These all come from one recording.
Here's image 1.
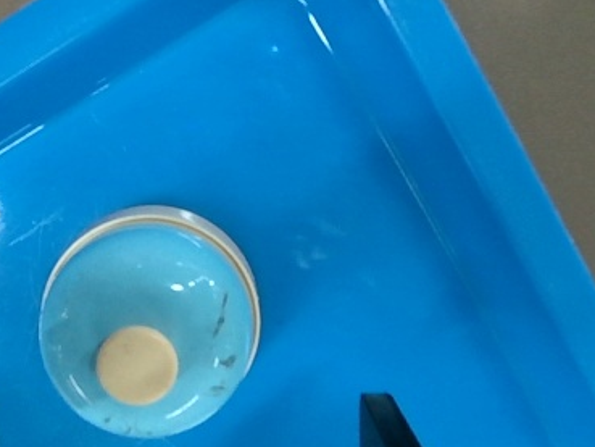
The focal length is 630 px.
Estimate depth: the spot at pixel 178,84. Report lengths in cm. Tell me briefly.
Its depth is about 18.3 centimetres.

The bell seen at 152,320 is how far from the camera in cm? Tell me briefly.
Depth: 15.7 centimetres.

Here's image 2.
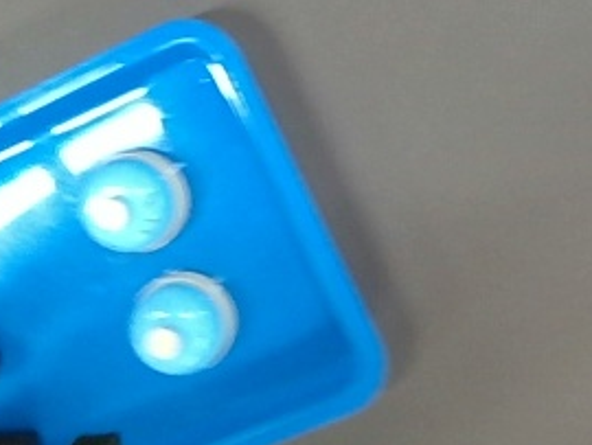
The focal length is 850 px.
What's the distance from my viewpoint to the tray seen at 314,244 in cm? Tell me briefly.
Roughly 52.0 centimetres from the viewpoint.

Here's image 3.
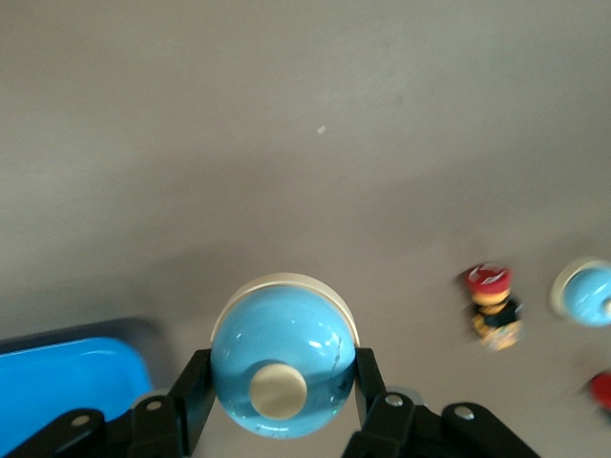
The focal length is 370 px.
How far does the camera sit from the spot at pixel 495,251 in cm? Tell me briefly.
The depth is 36.0 centimetres.

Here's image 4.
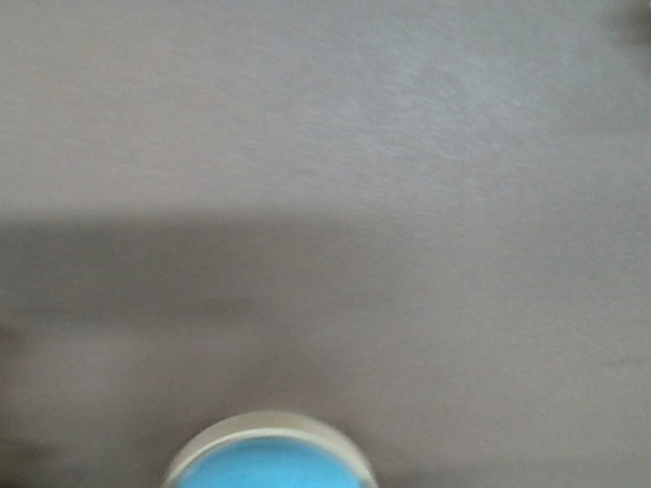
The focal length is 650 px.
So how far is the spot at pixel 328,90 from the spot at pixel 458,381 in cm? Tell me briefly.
Best guess: 8.6 centimetres.

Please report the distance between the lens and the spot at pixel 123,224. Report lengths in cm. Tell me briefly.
Roughly 16.9 centimetres.

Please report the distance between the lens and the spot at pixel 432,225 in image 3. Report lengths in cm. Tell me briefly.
Looks like 34.7 centimetres.

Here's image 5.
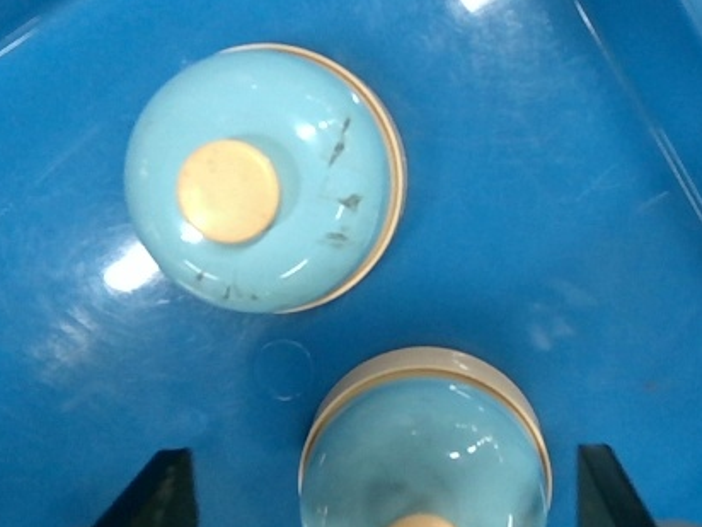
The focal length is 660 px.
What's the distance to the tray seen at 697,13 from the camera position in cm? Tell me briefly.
Approximately 12.7 centimetres.

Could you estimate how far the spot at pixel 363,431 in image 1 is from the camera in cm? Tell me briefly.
14.9 centimetres from the camera.

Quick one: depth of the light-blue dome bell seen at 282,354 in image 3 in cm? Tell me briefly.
The light-blue dome bell seen at 282,354 in image 3 sits about 13.1 centimetres away.

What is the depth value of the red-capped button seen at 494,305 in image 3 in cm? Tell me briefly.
The depth is 34.5 centimetres.

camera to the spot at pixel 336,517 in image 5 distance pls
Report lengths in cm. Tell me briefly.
About 15.4 centimetres from the camera.

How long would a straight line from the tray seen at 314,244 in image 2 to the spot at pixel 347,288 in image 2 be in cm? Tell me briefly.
I get 3.3 centimetres.

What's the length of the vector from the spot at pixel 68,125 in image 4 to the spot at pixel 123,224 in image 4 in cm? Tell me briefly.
I'd say 2.9 centimetres.

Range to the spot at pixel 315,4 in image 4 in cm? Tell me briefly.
Around 16.8 centimetres.

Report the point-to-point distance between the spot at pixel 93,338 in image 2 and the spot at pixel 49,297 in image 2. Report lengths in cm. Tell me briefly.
Best guess: 4.0 centimetres.

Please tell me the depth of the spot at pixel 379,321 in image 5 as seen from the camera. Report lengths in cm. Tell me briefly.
Roughly 17.8 centimetres from the viewpoint.

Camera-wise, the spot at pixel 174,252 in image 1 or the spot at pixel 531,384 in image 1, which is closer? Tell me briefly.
It's the spot at pixel 174,252 in image 1.

